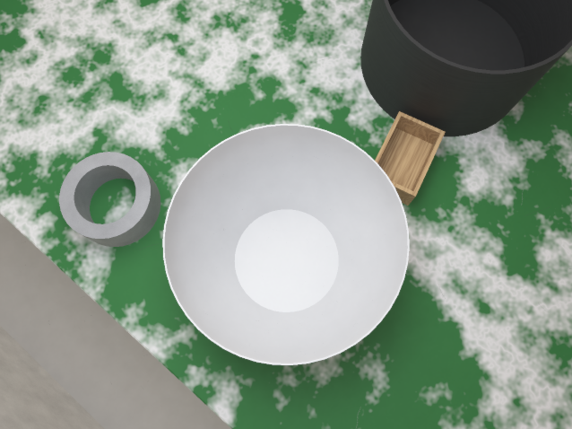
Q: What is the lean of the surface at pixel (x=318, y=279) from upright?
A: Approx. 90°.
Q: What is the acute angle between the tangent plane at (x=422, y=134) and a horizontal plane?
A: Approx. 89°.
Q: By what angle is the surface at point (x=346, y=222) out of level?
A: Approx. 55°.
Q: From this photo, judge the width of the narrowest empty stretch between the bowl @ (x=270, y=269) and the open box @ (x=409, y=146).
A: Approx. 4.2 cm.
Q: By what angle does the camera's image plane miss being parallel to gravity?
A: Approx. 74°.
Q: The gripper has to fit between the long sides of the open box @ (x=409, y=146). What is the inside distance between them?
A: Approx. 5.5 cm.
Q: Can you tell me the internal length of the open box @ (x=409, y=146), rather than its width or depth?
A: Approx. 8.8 cm.
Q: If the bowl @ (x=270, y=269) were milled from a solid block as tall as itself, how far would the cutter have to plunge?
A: Approx. 13.1 cm.
